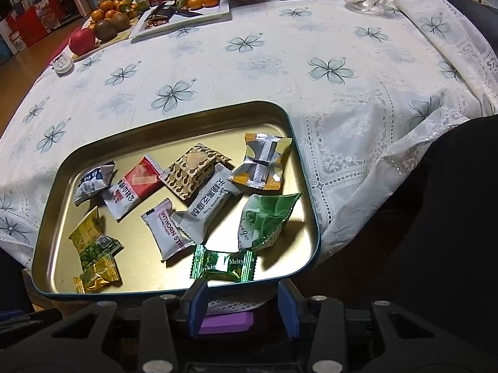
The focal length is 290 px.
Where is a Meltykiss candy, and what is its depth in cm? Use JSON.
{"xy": [224, 266], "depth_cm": 25.1}
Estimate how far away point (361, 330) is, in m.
0.081
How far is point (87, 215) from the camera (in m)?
0.291
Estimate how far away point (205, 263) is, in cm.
25.6
